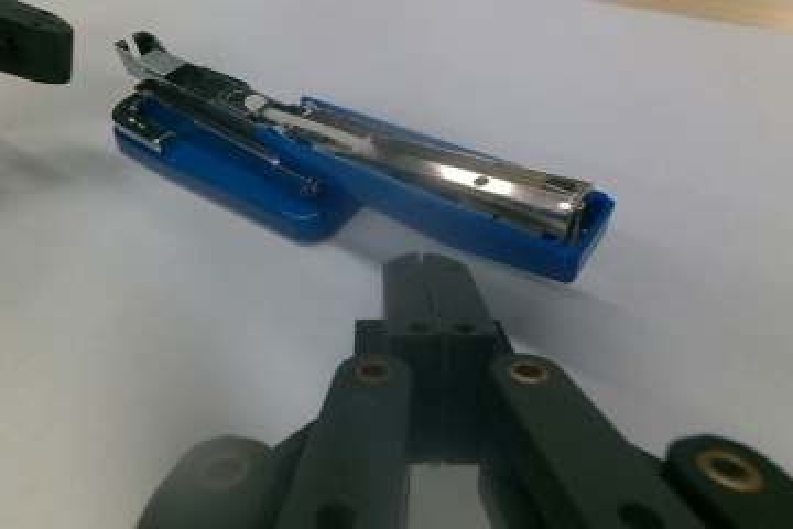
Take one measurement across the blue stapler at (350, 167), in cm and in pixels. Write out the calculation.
Physical span: about 4.3 cm
Endpoints: (327, 237), (367, 118)
Apparent span = sqrt((367 - 327)^2 + (237 - 118)^2) = 126 px
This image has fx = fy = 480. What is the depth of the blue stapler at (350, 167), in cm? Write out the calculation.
Distance from the camera = focal length * physical span / apparent span = 480 * 4.3 / 126 = 16.4 cm
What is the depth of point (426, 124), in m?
0.210
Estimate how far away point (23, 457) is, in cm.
13.3
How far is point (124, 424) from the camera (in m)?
0.135
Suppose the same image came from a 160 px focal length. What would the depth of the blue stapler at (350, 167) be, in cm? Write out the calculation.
Distance from the camera = focal length * physical span / apparent span = 160 * 4.3 / 126 = 5.5 cm
